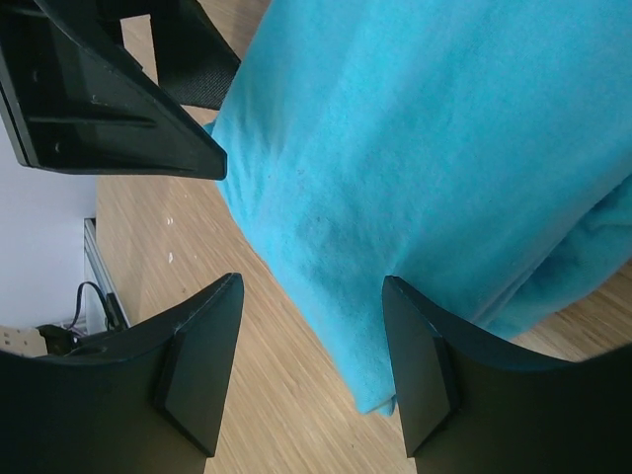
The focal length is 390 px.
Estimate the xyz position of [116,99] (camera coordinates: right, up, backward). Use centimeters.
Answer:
(-8.5, 5.8, -16.1)

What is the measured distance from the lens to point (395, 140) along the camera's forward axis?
0.145 metres

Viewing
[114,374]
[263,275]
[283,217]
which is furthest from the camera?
[263,275]

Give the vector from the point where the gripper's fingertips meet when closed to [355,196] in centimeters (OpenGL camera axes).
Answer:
(1.8, 3.5, -1.0)

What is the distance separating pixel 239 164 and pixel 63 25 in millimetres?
101

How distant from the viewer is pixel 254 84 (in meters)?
0.204

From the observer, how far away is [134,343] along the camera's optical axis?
7.9cm

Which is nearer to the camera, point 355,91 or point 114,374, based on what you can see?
point 114,374

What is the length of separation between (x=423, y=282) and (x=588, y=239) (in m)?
0.051

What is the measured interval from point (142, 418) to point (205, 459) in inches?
1.86

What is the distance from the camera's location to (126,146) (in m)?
0.173

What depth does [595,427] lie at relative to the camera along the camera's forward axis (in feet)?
0.135

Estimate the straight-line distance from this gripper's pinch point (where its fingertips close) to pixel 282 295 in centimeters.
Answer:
12.5

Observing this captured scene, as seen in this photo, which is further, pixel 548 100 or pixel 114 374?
pixel 548 100

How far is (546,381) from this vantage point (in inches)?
1.78

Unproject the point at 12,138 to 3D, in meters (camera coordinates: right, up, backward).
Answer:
(-0.127, 0.041, -0.159)

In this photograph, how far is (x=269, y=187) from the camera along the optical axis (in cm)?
20.1

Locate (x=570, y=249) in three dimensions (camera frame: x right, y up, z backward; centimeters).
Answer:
(7.5, -0.4, -11.3)

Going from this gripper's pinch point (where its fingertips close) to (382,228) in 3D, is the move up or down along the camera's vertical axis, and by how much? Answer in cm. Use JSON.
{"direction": "up", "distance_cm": 2.1}

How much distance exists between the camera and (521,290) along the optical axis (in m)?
0.126

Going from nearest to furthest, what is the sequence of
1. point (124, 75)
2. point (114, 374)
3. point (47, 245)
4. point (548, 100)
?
point (114, 374) < point (548, 100) < point (124, 75) < point (47, 245)

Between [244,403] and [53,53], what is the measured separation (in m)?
0.289

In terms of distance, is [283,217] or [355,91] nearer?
[355,91]

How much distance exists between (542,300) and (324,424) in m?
0.177

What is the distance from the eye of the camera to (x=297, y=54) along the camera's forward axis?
7.07 inches

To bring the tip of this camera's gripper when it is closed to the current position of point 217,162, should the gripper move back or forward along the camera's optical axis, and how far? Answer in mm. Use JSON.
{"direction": "forward", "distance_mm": 26}

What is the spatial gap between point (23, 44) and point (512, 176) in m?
0.178
